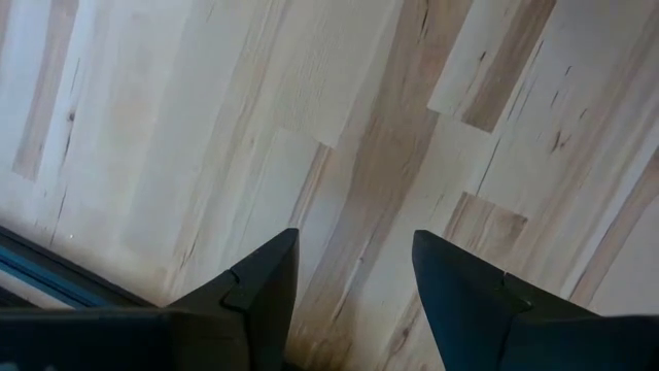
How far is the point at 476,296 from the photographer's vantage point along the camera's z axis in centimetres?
6.6

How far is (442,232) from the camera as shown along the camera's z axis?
0.224 metres

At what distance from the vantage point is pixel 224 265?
0.256 m

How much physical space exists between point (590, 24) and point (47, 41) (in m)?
0.380

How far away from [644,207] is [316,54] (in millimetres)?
226

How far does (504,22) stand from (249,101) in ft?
0.562

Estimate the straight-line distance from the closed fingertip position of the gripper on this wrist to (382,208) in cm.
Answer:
12.2

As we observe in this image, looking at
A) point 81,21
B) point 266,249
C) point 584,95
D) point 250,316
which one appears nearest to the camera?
point 250,316

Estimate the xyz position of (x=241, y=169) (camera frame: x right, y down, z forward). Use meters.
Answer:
(-0.066, -0.014, 0.243)

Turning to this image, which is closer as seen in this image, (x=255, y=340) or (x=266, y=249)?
(x=255, y=340)

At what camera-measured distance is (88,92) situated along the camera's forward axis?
0.257 meters

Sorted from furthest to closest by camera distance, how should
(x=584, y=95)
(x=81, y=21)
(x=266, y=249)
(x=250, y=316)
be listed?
(x=81, y=21)
(x=584, y=95)
(x=266, y=249)
(x=250, y=316)

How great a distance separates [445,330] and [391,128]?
0.158 m

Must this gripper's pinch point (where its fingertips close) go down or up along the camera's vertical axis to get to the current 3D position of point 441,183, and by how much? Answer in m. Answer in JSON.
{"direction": "up", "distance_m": 0.022}

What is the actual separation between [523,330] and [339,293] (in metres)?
0.198

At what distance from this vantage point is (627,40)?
191 millimetres

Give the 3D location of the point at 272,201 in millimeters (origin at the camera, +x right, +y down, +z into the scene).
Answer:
(-43, 9, 242)

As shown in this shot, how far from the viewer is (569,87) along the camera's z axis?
0.200 m

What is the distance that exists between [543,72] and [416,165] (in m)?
0.093

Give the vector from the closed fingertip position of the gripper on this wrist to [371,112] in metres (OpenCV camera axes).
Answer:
(0.016, -0.069, 0.112)

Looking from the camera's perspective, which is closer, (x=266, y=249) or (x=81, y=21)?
(x=266, y=249)

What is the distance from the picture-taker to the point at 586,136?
0.661ft

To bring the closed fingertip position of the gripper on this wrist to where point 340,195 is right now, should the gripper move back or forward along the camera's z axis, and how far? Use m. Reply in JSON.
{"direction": "forward", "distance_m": 0.123}

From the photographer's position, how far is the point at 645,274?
0.206 metres

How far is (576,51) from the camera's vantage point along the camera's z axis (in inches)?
7.74

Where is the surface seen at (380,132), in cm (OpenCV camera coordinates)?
(3.3, -3.7, 22.3)
